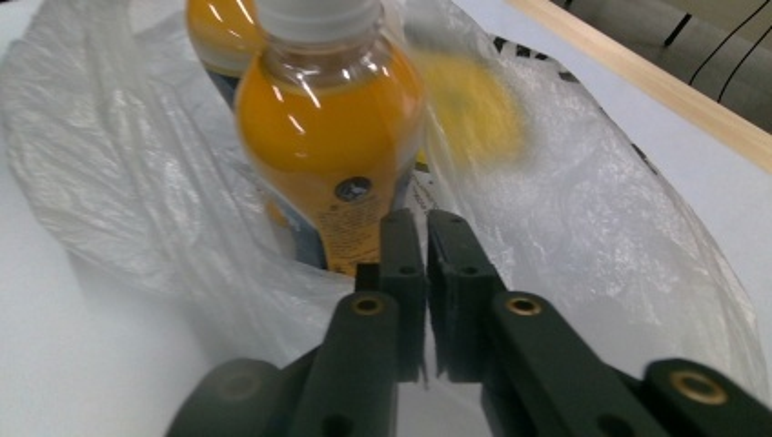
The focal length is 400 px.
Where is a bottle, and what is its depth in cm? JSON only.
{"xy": [330, 101], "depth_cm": 10.5}
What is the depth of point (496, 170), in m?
0.23
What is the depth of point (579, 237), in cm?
21.4
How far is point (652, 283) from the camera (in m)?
0.20
